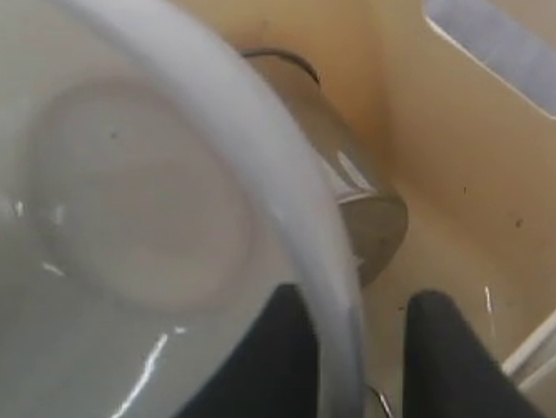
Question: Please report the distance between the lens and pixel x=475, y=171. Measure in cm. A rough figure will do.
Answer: 32

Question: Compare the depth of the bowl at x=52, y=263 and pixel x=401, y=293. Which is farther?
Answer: pixel x=401, y=293

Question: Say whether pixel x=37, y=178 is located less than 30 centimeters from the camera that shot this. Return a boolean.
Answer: true

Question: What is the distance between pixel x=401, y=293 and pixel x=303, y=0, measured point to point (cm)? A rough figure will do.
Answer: 12

